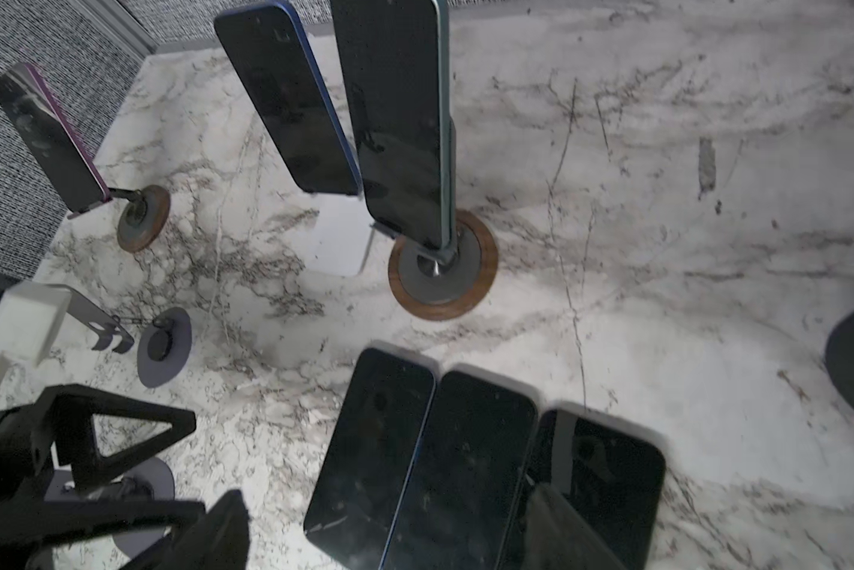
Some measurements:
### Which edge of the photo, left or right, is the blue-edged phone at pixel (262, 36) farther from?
right

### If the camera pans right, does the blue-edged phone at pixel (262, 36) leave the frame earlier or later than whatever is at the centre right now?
earlier

